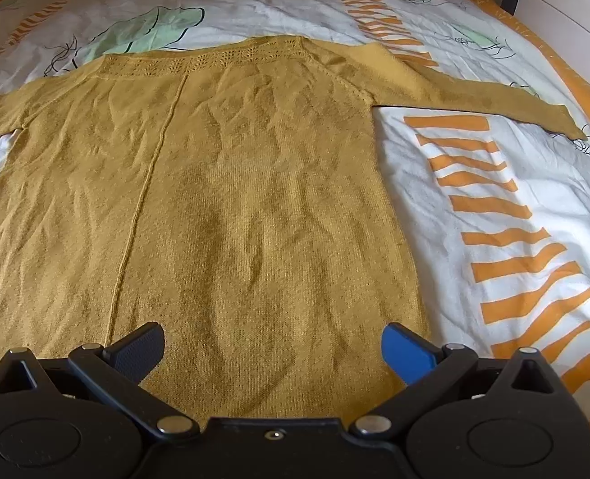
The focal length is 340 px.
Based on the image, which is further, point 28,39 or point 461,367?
point 28,39

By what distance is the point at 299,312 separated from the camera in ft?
0.63

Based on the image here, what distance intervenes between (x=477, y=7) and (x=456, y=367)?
3.265 feet

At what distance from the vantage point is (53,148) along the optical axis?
27.4 cm

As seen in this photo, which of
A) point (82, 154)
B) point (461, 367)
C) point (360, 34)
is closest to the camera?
point (461, 367)

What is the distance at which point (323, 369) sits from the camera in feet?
0.57

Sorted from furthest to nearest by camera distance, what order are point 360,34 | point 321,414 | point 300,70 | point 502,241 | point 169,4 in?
1. point 169,4
2. point 360,34
3. point 300,70
4. point 502,241
5. point 321,414

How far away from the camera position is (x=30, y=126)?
0.30 m

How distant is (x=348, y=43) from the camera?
0.42 m

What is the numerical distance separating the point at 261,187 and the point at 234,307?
94 millimetres

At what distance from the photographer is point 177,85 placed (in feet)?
1.09

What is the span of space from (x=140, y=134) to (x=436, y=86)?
1.085ft

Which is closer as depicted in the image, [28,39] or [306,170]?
[306,170]

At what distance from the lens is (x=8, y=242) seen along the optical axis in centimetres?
20.3

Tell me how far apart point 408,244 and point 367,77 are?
0.786 ft

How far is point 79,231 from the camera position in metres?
0.21

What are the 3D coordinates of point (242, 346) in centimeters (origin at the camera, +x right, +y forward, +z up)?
(-2.9, 17.8, -5.9)

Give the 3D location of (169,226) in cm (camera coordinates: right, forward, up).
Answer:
(-8.4, 21.5, 0.9)

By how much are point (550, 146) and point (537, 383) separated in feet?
1.17

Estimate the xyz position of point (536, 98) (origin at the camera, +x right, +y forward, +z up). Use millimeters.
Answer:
(393, 404, 229)

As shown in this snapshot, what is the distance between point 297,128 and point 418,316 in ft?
0.62

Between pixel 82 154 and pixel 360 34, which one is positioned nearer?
pixel 82 154

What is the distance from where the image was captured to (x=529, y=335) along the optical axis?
183 millimetres
